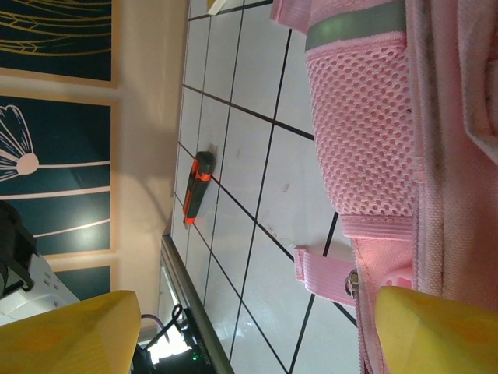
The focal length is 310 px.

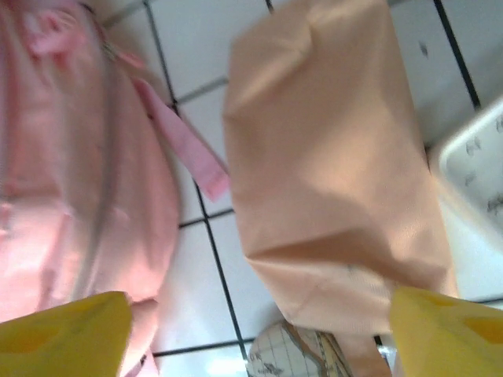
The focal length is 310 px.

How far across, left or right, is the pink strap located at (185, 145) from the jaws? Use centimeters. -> Probably 5.7 cm left.
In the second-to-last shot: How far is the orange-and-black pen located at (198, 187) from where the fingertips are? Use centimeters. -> It measures 34.3 cm.
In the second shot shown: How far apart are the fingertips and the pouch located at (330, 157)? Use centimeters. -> Something like 11.6 cm.
